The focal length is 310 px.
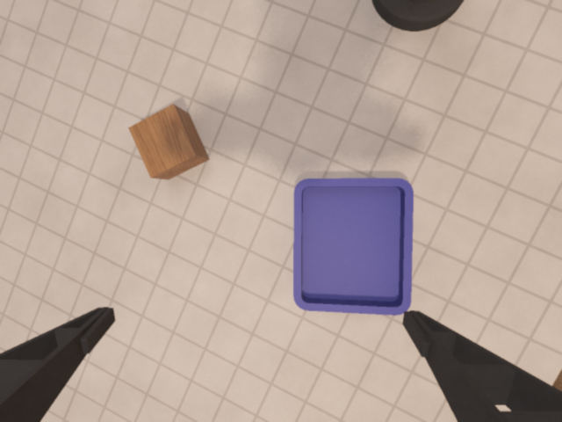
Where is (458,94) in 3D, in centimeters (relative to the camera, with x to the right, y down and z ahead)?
(16.9, -11.0, 29.7)

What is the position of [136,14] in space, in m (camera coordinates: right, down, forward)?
(-0.156, -0.211, 0.338)

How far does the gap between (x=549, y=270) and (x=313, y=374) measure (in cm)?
24.8

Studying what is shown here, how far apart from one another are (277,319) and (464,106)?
28.0cm

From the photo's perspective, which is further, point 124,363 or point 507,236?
point 124,363

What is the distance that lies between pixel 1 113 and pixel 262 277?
35.9 centimetres

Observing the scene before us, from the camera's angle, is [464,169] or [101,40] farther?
[101,40]

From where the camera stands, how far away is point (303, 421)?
1.091ft

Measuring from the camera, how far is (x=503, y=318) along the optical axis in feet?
0.987

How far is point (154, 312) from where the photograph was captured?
35.0 cm

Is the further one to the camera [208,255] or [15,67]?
[15,67]

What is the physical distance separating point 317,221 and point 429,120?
0.479 feet

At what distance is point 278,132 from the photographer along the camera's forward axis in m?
0.322

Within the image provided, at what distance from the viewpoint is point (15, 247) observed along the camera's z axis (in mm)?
371

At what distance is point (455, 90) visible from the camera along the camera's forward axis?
29.8 centimetres

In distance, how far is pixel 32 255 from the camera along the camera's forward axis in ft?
1.208

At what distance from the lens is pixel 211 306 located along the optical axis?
1.118ft
